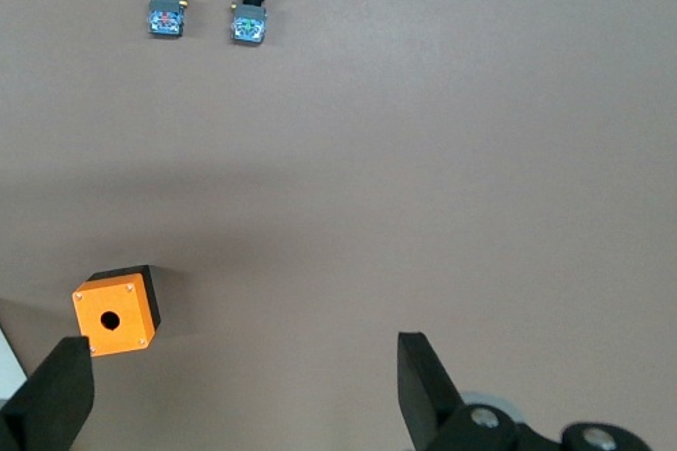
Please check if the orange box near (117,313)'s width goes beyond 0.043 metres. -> Yes.
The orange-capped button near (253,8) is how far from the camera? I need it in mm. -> It's about 569 millimetres away.
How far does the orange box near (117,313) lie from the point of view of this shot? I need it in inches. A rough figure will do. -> The orange box near (117,313) sits about 23 inches away.
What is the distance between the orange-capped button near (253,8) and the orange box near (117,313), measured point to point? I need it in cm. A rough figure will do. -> My estimate is 37 centimetres.
